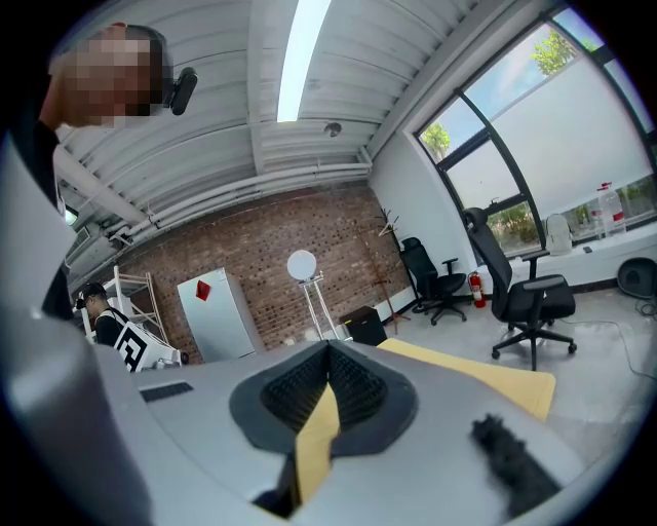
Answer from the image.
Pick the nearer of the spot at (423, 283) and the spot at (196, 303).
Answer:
the spot at (196, 303)
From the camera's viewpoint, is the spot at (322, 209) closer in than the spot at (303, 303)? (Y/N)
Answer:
N
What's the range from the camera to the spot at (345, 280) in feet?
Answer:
7.6 feet
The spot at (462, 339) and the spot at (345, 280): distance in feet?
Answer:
5.5 feet
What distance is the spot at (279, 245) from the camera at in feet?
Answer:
7.0 feet
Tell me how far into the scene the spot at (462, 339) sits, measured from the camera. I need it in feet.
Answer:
3.9 feet
